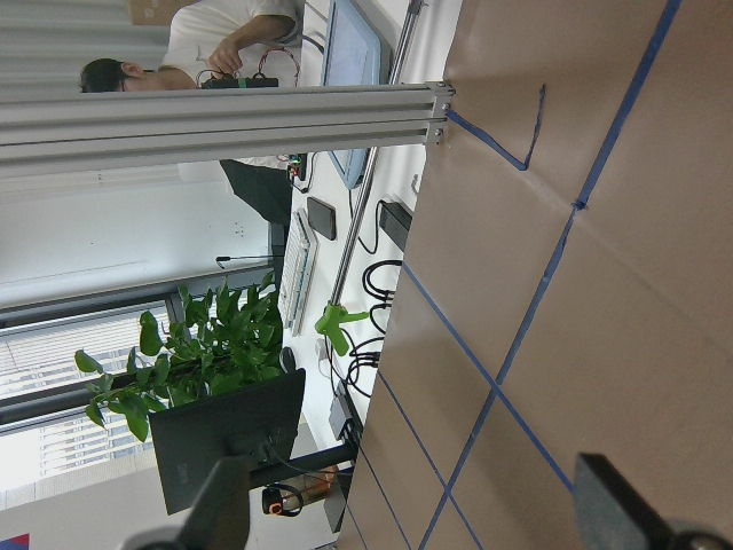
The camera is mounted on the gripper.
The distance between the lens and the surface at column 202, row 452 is 112.9 centimeters.
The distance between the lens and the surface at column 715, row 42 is 34.0 centimeters.
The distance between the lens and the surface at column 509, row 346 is 59.0 centimeters.
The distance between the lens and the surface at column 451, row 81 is 59.4 centimeters.
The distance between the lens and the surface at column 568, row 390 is 51.6 centimeters.
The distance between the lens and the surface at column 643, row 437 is 44.7 centimeters.
